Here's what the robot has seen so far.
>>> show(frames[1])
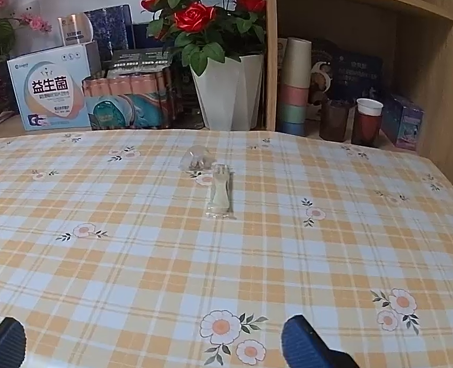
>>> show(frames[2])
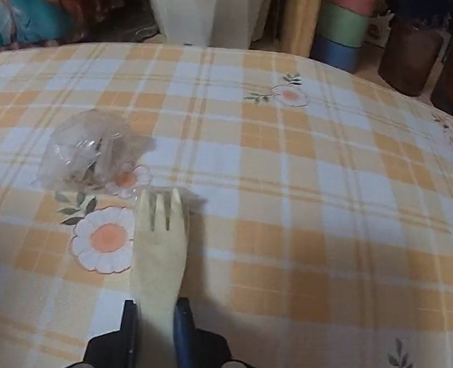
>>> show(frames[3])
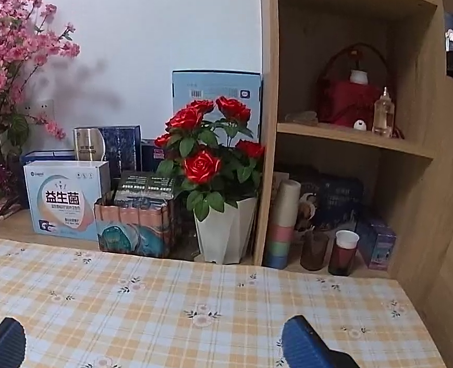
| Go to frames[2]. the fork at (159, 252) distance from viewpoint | 135 mm |
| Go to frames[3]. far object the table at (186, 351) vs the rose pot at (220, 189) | The rose pot |
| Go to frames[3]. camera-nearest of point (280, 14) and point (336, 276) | Point (336, 276) |
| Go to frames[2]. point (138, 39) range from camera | 352 mm |
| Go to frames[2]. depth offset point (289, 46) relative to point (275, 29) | -48 mm |
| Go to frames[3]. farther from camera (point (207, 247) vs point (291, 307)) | Point (207, 247) |
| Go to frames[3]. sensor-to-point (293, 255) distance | 912 mm |
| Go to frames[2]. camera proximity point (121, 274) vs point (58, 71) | Point (121, 274) |
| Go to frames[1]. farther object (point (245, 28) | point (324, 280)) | Point (245, 28) |
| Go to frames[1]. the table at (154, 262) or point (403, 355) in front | Point (403, 355) |
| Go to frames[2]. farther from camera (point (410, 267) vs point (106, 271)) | Point (410, 267) |
